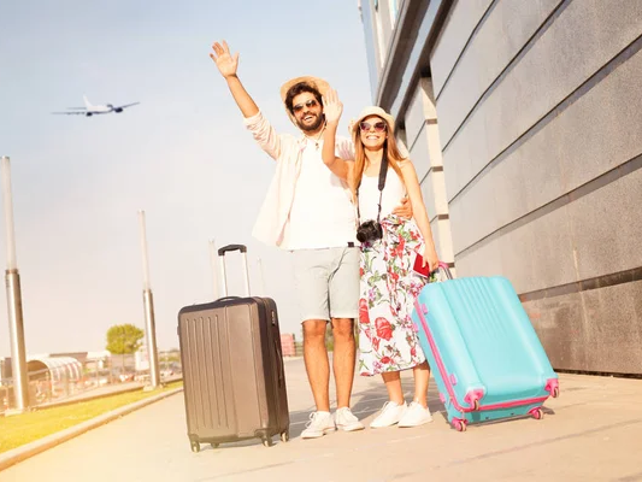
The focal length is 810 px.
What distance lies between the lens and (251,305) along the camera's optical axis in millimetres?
4968

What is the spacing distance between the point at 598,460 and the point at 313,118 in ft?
9.94

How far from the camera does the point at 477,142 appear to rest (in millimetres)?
10672

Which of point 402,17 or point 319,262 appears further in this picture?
point 402,17

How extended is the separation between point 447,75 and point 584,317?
18.4 ft

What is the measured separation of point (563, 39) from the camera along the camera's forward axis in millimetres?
6995

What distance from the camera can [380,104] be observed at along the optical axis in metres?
18.6

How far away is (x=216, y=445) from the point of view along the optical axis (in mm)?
5253

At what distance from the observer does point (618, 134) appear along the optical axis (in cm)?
609

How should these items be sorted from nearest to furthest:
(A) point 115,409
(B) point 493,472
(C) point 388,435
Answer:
(B) point 493,472 → (C) point 388,435 → (A) point 115,409

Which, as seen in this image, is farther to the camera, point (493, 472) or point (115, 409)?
point (115, 409)

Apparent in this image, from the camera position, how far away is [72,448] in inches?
264

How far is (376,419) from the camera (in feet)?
17.2

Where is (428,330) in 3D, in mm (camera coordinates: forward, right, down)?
(4752, 631, 528)

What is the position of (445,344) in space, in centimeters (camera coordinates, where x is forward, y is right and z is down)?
(453, 70, 58)

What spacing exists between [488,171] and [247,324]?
20.0 ft

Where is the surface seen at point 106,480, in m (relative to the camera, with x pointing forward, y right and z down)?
(4.44, -1.17, 1.31)

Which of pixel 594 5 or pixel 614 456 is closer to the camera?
pixel 614 456

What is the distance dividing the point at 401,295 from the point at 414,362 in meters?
0.43

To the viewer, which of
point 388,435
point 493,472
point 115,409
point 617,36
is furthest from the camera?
point 115,409

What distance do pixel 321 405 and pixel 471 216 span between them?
706 cm

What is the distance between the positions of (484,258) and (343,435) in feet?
21.8

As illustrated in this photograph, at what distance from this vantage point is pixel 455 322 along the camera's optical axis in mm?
4590
